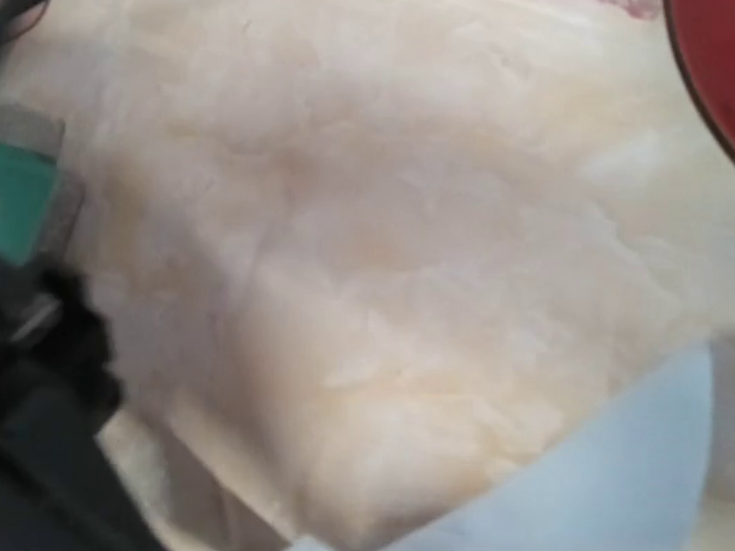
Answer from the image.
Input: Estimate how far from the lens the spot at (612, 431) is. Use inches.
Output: Around 6.6 inches
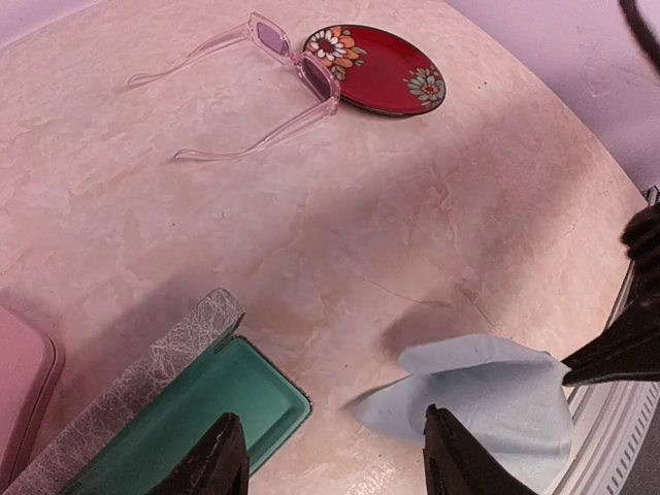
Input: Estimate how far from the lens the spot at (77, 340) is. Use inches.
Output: Around 7.6 inches
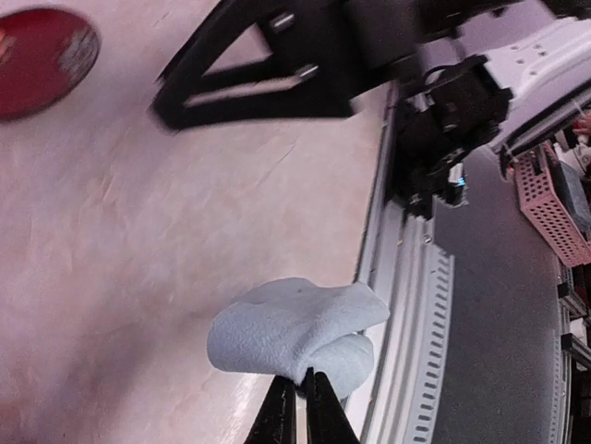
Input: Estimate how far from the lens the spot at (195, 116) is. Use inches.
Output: Around 5.1 inches
